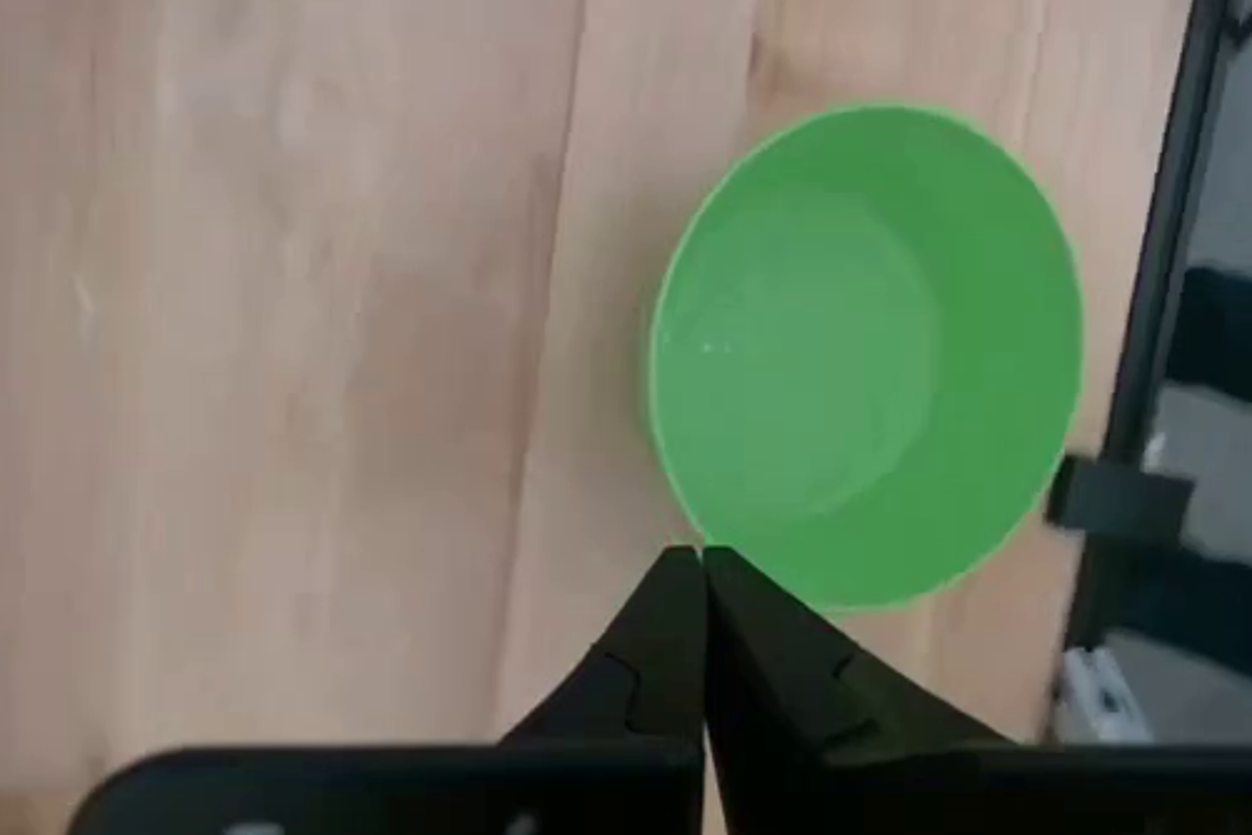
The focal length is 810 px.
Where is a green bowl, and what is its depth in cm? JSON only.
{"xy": [865, 341], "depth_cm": 23.4}
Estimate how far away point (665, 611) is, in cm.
8.4
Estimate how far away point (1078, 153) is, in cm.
26.2
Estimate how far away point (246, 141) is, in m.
0.18
